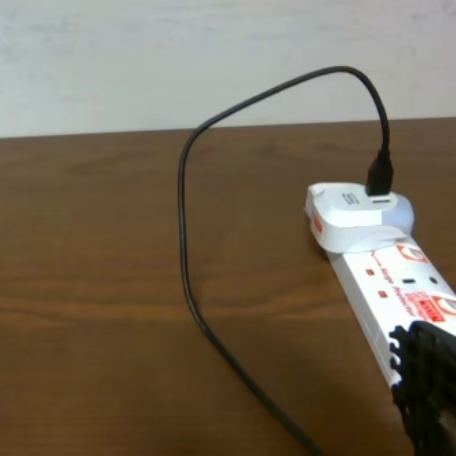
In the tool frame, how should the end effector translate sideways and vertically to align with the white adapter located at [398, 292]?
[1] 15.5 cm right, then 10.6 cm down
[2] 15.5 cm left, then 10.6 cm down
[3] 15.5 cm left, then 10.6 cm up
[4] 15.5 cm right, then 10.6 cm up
1
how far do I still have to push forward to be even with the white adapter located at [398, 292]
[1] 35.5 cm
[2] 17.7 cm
2
